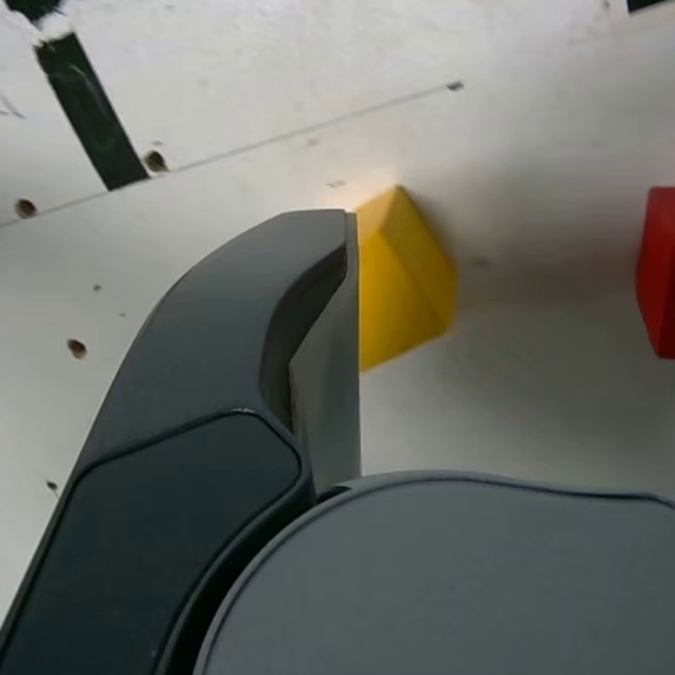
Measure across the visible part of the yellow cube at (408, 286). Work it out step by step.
Actual size ≈ 5.5 cm
Endpoints: (405, 190), (410, 349)
Size in the image = √((410 - 405)² + (349 - 190)²) = 159 px
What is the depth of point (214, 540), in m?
0.065
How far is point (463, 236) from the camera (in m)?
0.229
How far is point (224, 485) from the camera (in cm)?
7.0
